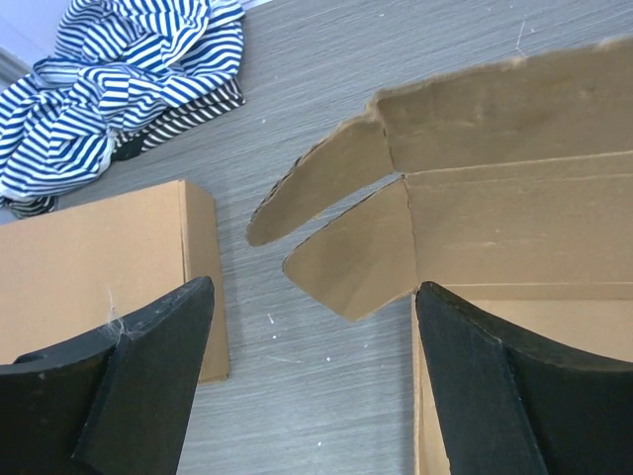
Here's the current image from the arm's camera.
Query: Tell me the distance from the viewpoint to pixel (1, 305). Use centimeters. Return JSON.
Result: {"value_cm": 37.1}
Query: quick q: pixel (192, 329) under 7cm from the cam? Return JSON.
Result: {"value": false}
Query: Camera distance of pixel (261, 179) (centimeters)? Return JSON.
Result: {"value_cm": 41.0}
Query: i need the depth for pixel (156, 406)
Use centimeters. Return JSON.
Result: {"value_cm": 9.9}
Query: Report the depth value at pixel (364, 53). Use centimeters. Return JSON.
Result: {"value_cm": 41.5}
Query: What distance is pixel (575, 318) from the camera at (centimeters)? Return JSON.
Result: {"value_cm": 31.5}
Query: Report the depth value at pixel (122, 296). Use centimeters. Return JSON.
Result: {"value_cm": 34.6}
